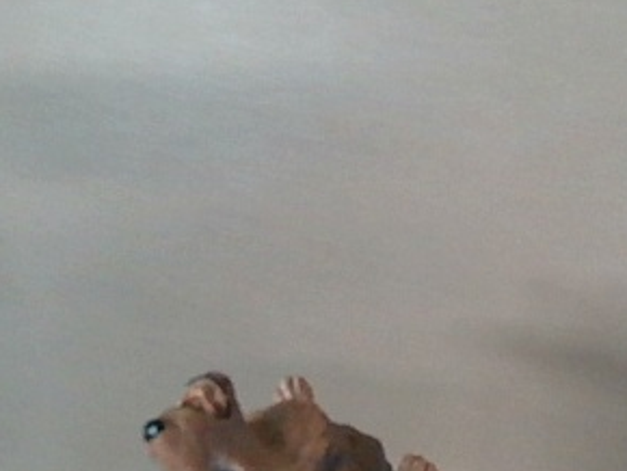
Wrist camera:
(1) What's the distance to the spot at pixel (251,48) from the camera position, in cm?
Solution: It's roughly 25.4 cm from the lens.
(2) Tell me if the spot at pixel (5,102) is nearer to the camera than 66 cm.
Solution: yes
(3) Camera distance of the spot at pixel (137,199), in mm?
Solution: About 277 mm from the camera.
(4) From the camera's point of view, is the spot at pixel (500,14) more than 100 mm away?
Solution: yes
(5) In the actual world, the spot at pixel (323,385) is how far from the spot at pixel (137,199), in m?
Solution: That's roughly 0.084 m.
